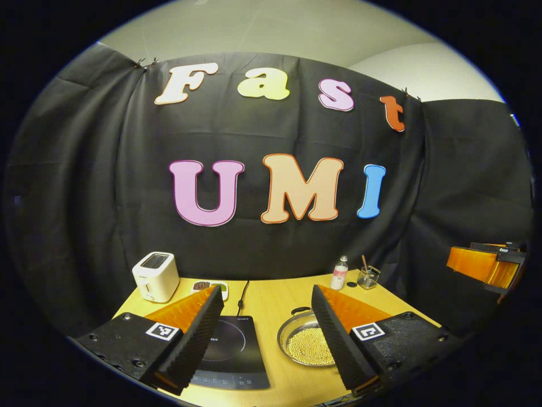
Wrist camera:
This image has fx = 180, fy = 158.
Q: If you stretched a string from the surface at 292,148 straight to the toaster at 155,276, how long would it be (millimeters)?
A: 742
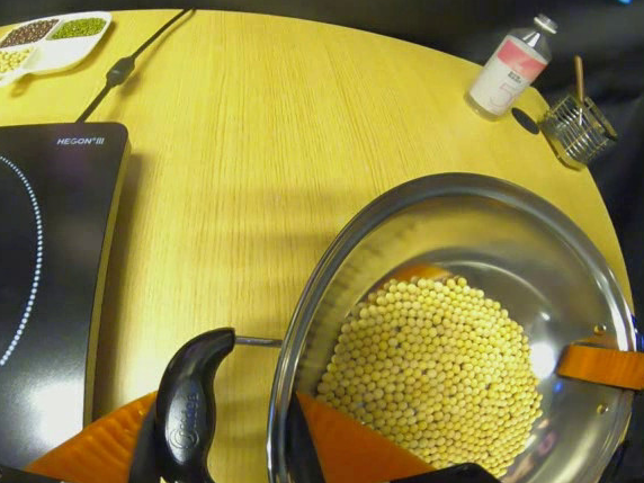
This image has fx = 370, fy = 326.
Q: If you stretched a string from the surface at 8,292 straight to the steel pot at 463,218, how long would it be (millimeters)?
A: 260
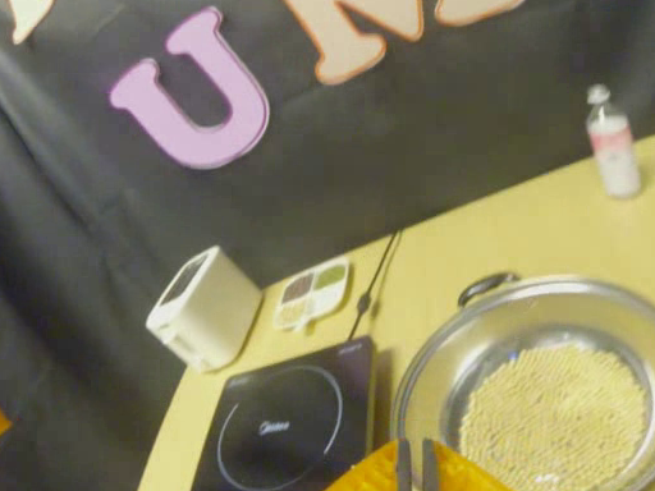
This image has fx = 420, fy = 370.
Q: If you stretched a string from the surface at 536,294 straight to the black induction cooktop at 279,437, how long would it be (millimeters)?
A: 349
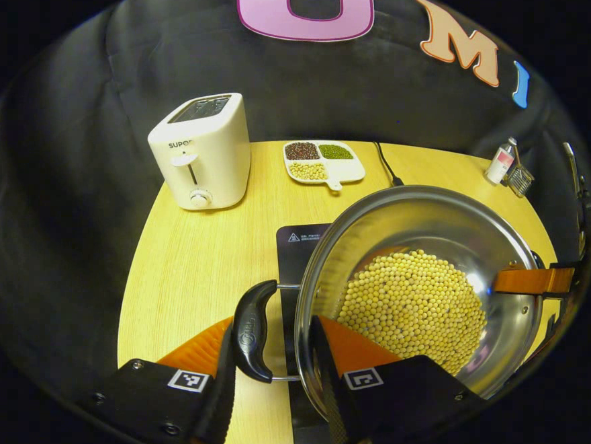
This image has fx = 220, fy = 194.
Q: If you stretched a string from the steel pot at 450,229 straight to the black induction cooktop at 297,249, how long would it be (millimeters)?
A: 179
